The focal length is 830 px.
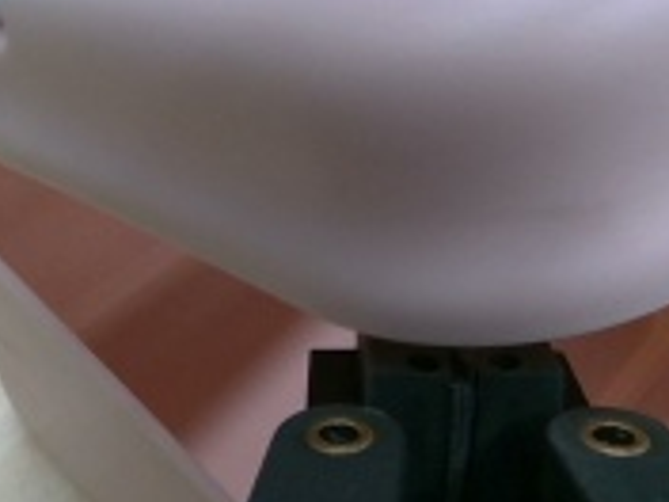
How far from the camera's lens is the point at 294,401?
276 mm

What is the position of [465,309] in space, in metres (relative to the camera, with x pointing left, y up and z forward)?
(-0.013, -0.006, 0.079)

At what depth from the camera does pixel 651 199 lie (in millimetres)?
76

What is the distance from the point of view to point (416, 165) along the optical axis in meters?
0.073

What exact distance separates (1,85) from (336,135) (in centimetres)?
5.4

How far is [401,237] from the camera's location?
0.252ft

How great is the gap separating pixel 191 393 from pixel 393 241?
20.6 centimetres

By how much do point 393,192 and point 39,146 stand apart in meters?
0.054

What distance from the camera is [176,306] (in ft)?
0.940

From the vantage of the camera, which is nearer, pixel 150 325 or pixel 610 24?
pixel 610 24

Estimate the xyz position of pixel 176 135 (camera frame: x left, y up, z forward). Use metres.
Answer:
(0.016, 0.012, 0.087)

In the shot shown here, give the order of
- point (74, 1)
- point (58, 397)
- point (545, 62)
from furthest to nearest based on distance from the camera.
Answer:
point (58, 397) > point (74, 1) > point (545, 62)

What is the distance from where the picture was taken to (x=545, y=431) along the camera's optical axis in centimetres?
7.4

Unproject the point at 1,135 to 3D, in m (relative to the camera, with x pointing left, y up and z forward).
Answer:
(0.046, 0.016, 0.116)

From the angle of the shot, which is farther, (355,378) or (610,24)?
(355,378)

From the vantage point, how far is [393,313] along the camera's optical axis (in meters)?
0.081

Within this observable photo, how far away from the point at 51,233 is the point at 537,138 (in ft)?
0.638

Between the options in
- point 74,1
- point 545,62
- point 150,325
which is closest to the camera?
point 545,62

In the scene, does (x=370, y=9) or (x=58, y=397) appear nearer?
(x=370, y=9)

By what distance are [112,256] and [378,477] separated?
0.733 ft

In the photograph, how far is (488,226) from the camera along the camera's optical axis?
7.5cm

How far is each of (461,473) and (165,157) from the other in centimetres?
4.5

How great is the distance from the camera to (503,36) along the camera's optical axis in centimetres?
6.9
